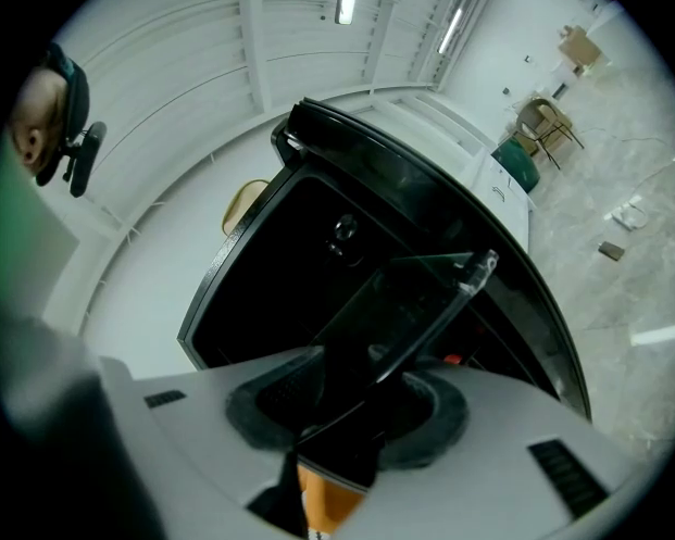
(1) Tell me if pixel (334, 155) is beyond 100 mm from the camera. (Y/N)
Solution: Y
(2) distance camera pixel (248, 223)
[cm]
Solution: It's 18.0 cm away.
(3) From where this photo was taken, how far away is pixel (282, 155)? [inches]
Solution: It's roughly 6.5 in from the lens.
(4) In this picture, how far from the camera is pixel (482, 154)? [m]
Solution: The camera is 0.956 m from pixel (482, 154).
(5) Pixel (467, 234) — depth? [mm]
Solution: Looks like 112 mm.
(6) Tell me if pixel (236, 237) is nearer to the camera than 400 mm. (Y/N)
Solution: Y
